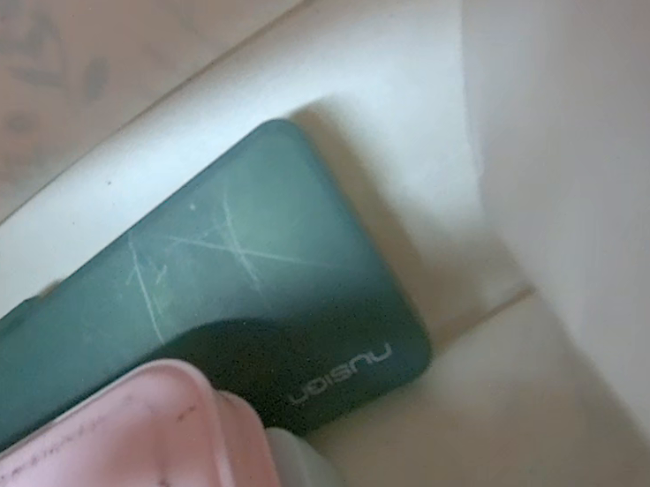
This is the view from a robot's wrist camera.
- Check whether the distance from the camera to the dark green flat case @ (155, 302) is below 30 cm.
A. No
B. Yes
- B.
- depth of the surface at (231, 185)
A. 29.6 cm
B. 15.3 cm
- B.
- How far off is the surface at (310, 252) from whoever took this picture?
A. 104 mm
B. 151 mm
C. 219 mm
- B.
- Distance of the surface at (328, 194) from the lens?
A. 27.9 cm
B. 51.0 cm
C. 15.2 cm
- C.
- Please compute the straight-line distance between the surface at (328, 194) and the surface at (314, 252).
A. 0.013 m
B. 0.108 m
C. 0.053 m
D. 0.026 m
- A.
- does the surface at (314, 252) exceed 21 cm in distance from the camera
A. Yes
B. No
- B.
